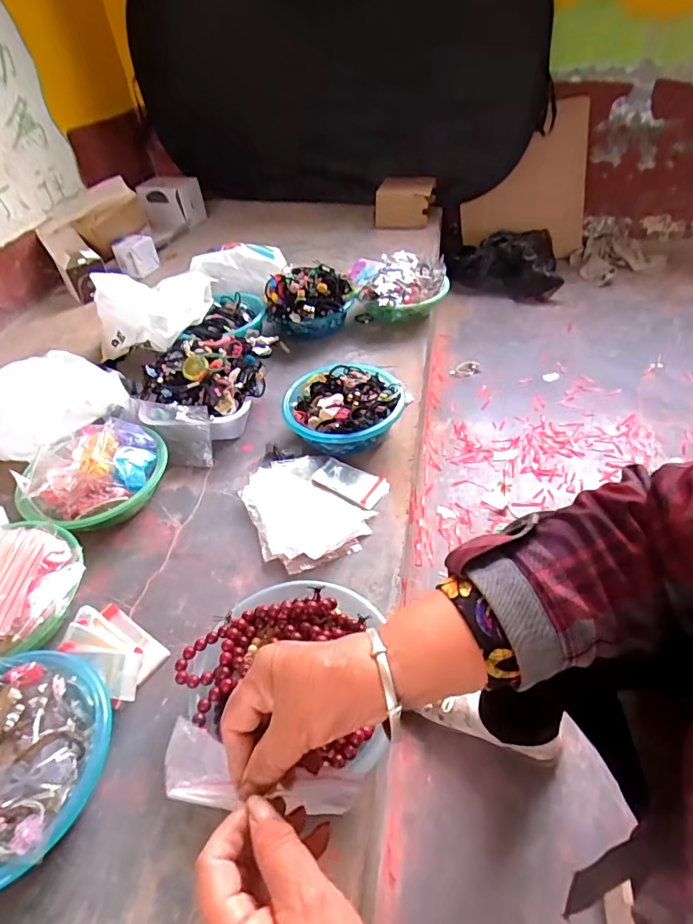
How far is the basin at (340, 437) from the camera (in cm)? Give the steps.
Endpoints: (281, 405), (406, 405)
True size ~ 23.7 cm
Size in the image = 406 - 281 = 125 px
Focal length ~ 490 px
Distance = focal length * true size / size in the image = 490 * 23.7 / 125 = 92.9 cm
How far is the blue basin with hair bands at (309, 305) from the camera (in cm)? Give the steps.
Endpoints: (265, 297), (355, 297)
True size ~ 21.7 cm
Size in the image = 355 - 265 = 90 px
Distance = focal length * true size / size in the image = 490 * 21.7 / 90 = 118.1 cm
